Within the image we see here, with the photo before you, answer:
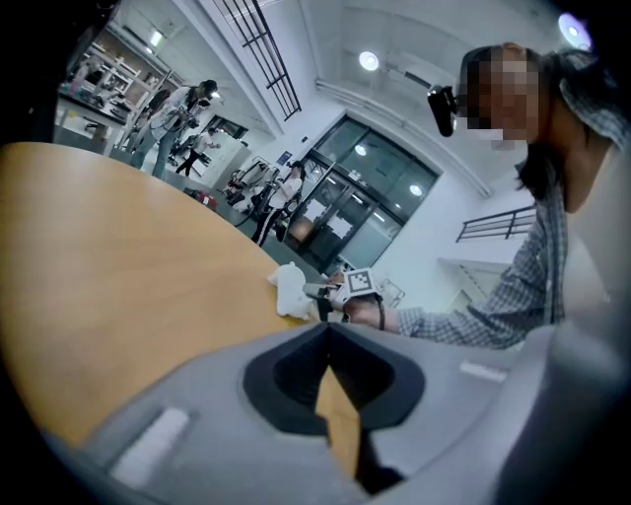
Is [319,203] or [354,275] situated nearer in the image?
[354,275]

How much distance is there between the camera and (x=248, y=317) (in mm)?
277

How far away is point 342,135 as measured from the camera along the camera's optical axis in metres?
3.728

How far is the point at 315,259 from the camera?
3852 millimetres

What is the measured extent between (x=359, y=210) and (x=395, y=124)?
2682mm

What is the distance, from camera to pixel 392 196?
3.530m

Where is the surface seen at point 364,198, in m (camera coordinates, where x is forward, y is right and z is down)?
(3.628, 1.141, -1.333)

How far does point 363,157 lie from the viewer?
3652 millimetres

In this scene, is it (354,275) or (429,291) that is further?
(429,291)

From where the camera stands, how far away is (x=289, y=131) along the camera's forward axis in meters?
3.557

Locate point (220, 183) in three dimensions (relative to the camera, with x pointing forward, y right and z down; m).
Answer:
(3.538, -2.824, -1.885)

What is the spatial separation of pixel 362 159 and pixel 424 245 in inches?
110.47

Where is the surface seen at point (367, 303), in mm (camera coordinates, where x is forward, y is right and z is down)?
(329, 111, 125)

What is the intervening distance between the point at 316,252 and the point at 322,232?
1.756 ft

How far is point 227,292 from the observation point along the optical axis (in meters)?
0.286

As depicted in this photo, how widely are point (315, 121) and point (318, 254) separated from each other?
12.474 feet

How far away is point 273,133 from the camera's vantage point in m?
3.422

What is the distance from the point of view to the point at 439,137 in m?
2.660

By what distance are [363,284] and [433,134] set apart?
4.823m

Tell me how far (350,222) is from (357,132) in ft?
9.155
